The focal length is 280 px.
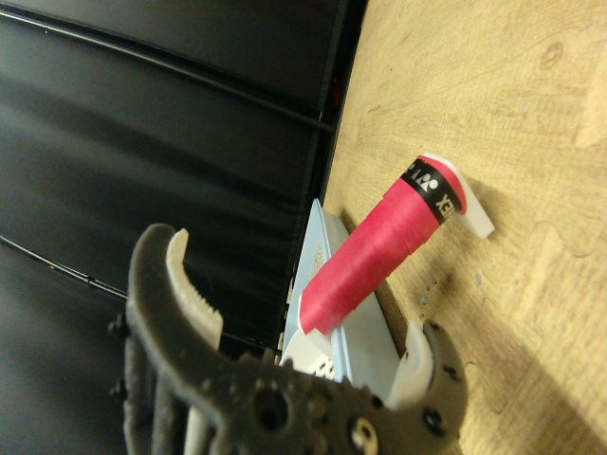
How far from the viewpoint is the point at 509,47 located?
0.13 meters

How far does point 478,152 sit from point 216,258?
655mm

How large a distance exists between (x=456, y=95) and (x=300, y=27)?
0.56 meters

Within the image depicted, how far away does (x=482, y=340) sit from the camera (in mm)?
108

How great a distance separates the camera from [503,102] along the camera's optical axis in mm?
126

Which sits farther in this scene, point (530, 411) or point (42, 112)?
point (42, 112)

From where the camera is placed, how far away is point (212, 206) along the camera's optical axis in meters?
0.68

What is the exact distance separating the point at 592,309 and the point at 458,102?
0.418 ft

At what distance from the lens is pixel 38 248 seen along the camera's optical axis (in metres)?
0.68

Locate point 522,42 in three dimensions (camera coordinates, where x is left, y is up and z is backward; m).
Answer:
(-0.103, 0.072, -0.121)

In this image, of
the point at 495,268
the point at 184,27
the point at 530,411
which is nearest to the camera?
the point at 530,411

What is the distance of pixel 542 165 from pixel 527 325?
0.06m

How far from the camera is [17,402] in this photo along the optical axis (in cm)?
67.0

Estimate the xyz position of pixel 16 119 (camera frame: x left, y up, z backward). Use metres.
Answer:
(0.632, 0.198, -0.640)

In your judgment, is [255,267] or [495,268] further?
[255,267]

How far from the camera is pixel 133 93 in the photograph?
24.82 inches

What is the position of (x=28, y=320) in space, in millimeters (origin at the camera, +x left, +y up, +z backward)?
(627, -282, -665)

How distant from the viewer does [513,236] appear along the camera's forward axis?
0.10m

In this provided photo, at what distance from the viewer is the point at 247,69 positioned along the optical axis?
2.065ft

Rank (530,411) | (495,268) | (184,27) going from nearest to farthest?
(530,411), (495,268), (184,27)

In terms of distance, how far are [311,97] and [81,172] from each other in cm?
56.2

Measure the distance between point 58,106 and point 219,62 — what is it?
0.38m

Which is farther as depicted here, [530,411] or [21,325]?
[21,325]
